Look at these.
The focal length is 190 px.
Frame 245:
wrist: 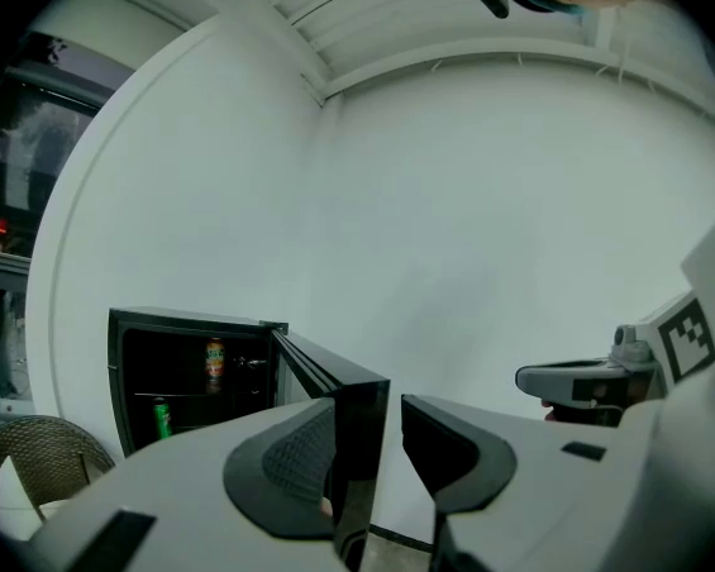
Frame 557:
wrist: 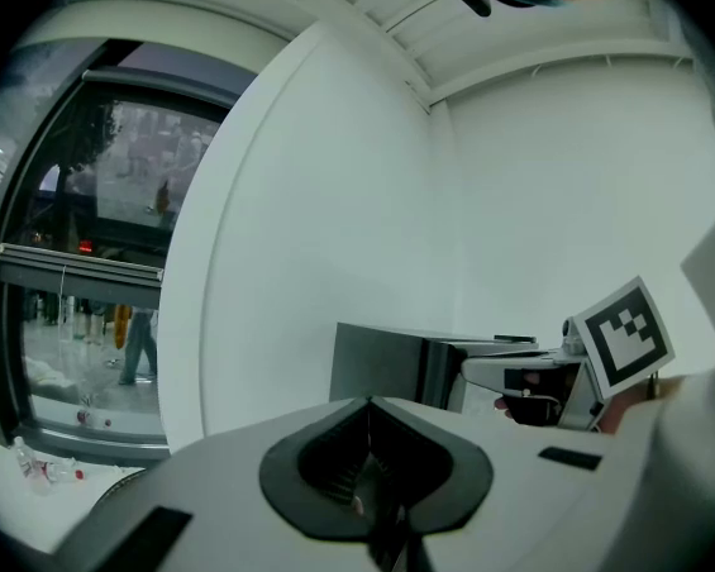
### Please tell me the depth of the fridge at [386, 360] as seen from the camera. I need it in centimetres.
Around 30.5 centimetres

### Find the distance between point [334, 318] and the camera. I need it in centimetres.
Around 57.6 centimetres

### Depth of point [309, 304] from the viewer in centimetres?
Around 53.2 centimetres

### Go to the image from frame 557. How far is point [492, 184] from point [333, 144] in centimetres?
Around 82.0 centimetres

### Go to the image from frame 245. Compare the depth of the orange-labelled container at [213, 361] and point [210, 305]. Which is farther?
Point [210, 305]

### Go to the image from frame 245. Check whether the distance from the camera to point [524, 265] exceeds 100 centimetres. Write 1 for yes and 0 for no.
0

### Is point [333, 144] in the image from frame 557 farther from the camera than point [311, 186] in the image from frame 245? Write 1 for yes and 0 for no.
0

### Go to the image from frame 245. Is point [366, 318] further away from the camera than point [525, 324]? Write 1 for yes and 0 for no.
1

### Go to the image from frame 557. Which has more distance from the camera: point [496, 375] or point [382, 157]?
Point [382, 157]

